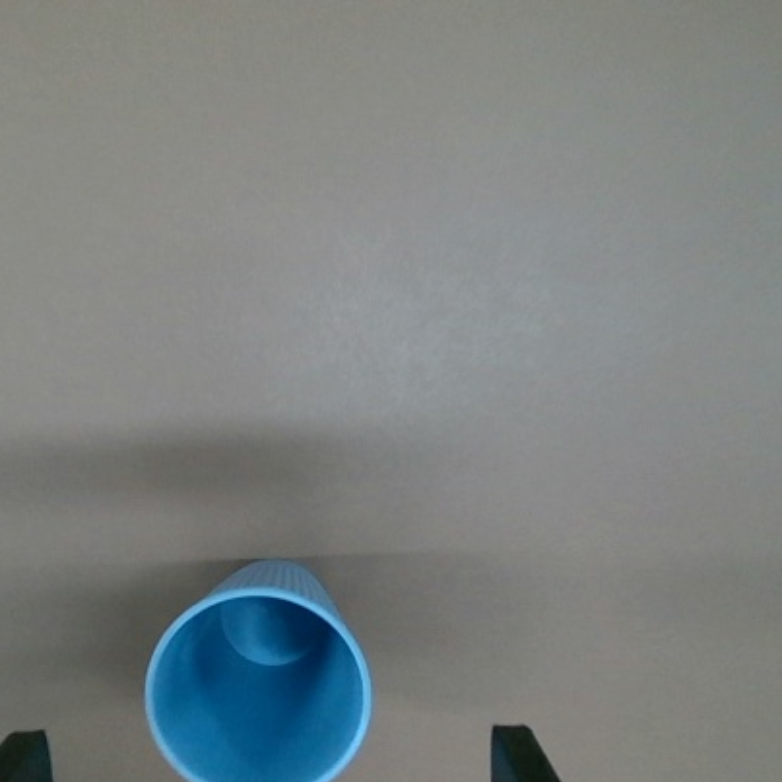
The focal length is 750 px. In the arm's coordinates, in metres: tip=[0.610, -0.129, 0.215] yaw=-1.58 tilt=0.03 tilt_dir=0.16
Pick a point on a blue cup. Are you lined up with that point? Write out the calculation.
Blue cup: at (259, 689)
Spot straight below the gripper: (292, 596)
Gap right in the image ≈ -0.019 m
Gap up in the image ≈ -0.063 m
Image right, in the arm's axes = (cos(yaw), sin(yaw)) = (cos(-1.58), sin(-1.58)) = (-0.009, -1.000)
Image up, in the arm's axes = (-sin(yaw), cos(yaw)) = (1.000, -0.009)
Move = gap right × image right + gap up × image up = -0.019 × (-0.009, -1.000) + (-0.063) × (1.000, -0.009) = (-0.063, 0.020) m
Goal = tip + move = (0.610, -0.129) + (-0.063, 0.020) = (0.547, -0.109) m
Length of the move = √((-0.063)² + 0.020²) = 0.066 m
Lined up (within 0.02 m)? 0.066 ≥ 0.02, so no
